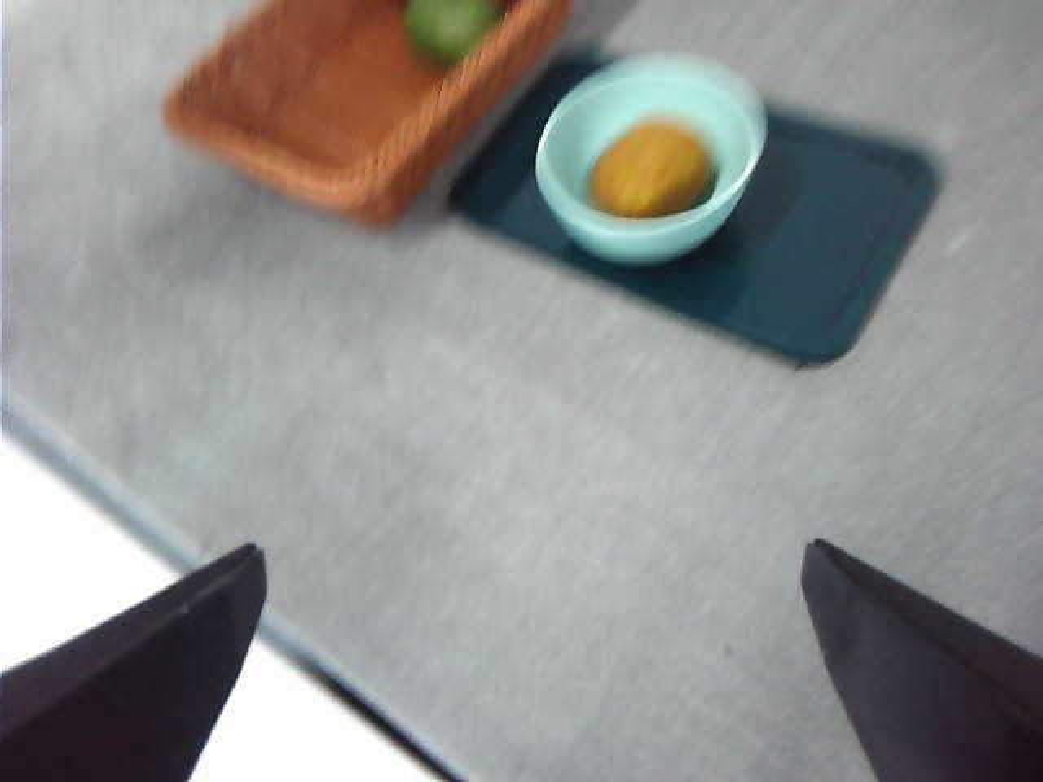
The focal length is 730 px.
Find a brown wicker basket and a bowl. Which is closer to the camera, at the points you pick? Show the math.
Brown wicker basket: pixel (316, 98), depth ≈ 54.4 cm
Bowl: pixel (690, 90), depth ≈ 41.9 cm
Compare the depths: 41.9 < 54.4
Closer: bowl
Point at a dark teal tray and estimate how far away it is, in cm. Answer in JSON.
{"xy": [791, 277], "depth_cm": 41.2}
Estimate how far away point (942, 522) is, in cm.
34.0
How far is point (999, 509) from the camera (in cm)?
33.9
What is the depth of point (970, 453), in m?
0.353
